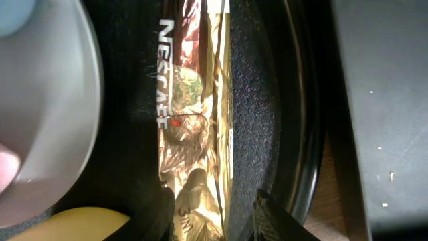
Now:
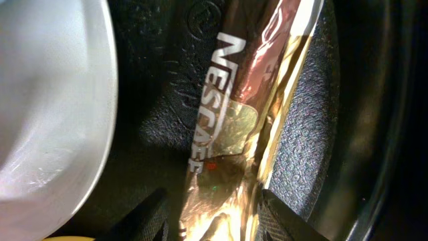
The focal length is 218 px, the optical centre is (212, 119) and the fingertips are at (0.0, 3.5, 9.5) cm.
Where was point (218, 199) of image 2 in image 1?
[189, 155]
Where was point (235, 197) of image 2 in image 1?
[205, 155]
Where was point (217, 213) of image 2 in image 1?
[191, 169]
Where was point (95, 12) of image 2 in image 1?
[83, 30]
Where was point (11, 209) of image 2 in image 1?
[33, 184]
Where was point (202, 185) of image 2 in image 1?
[171, 138]
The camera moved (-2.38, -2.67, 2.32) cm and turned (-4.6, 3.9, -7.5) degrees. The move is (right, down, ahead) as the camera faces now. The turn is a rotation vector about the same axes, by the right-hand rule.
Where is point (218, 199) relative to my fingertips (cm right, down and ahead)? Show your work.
In image 1: (189, 155)
Lens distortion: small
Without the rotation = (189, 155) rotated by (4.6, -3.9, 7.5) degrees = (171, 133)
Parallax in y = 133 − 199 = -66 px
Pixels from centre = 133 − 119 = 14 px
Depth = (focal length × move down − pixels from centre × move ahead) / parallax = (218 × (-2.67) − 14 × 2.32) / (-66) = (-582.06 − 32.48) / (-66) = -614.54 / (-66) = 9.3 cm
Right of the camera = (x − centre x) × depth / focal length = (218 − 212) × 9.3 / 218 = 0.3 cm
Down from the camera = (y − centre y) × depth / focal length = (199 − 119) × 9.3 / 218 = 3.4 cm
Offset = (right, down, depth) − fingertips = (0.3, 3.4, 9.3) − (0.0, 3.5, 9.5) = (0.3, -0.1, -0.2) cm
Is that point where the fingertips would close? yes
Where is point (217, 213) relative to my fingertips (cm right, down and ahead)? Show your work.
In image 1: (191, 169)
Lens distortion: small
Without the rotation = (191, 169) rotated by (4.6, -3.9, 7.5) degrees = (171, 147)
Parallax in y = 147 − 213 = -66 px
Pixels from centre = 147 − 119 = 28 px
Depth = (focal length × move down − pixels from centre × move ahead) / parallax = (218 × (-2.67) − 28 × 2.32) / (-66) = (-582.06 − 64.96) / (-66) = -647.02 / (-66) = 9.8 cm
Right of the camera = (x − centre x) × depth / focal length = (217 − 212) × 9.8 / 218 = 0.2 cm
Down from the camera = (y − centre y) × depth / focal length = (213 − 119) × 9.8 / 218 = 4.2 cm
Offset = (right, down, depth) − fingertips = (0.2, 4.2, 9.8) − (0.0, 3.5, 9.5) = (0.2, 0.7, 0.3) cm
Is that point where the fingertips would close? yes
